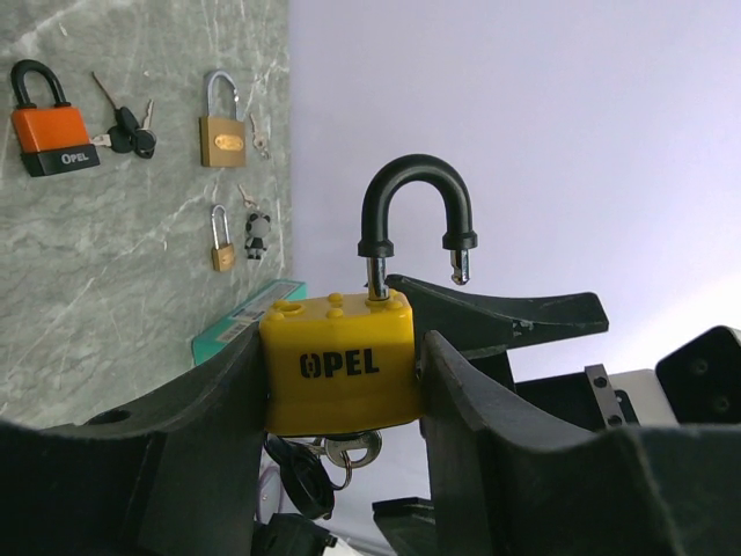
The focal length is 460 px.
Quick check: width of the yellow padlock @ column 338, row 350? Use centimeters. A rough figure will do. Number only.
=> 4
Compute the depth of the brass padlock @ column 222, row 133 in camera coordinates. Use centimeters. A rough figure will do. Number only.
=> 48
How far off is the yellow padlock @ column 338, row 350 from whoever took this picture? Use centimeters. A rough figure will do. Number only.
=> 12
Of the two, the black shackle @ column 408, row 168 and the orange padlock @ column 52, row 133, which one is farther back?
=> orange padlock
